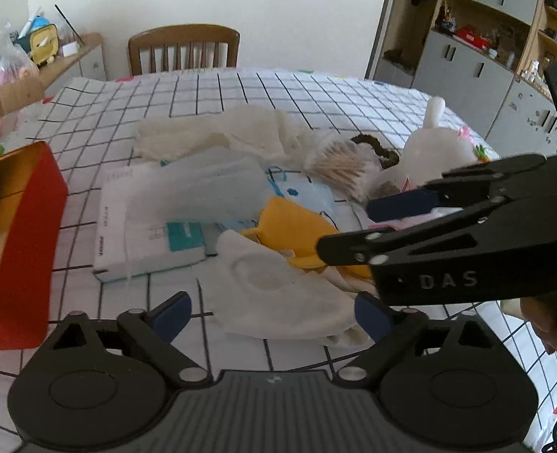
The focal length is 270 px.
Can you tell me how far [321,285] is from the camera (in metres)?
0.177

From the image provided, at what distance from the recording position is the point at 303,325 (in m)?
0.163

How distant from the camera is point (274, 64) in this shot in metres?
1.118

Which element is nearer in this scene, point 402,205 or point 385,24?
point 402,205

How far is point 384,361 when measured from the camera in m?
0.061

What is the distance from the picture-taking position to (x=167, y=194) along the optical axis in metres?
0.196

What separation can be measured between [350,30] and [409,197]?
132.7 centimetres

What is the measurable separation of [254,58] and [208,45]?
10.13 inches

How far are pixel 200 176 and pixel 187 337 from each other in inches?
4.68

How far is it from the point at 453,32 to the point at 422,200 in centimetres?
271.2

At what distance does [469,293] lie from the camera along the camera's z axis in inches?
2.82

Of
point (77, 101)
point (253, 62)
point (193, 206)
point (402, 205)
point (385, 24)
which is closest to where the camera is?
point (402, 205)

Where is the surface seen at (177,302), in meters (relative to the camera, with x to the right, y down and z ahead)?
(-0.047, 0.036, 0.119)

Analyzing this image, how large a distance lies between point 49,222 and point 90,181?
0.077m

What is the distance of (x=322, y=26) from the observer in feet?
3.323

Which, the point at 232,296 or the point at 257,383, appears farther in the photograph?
the point at 232,296

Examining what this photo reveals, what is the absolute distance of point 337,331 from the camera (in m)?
0.160

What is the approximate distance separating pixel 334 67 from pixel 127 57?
3.279ft

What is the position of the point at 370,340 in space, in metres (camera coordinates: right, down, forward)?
(0.064, 0.079, 0.170)

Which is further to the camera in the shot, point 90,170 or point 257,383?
point 90,170

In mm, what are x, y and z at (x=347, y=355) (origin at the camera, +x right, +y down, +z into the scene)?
(47, 87, 165)

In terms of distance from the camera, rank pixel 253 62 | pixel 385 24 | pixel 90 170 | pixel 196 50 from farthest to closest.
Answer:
1. pixel 385 24
2. pixel 253 62
3. pixel 196 50
4. pixel 90 170

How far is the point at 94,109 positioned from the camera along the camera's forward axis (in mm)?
343
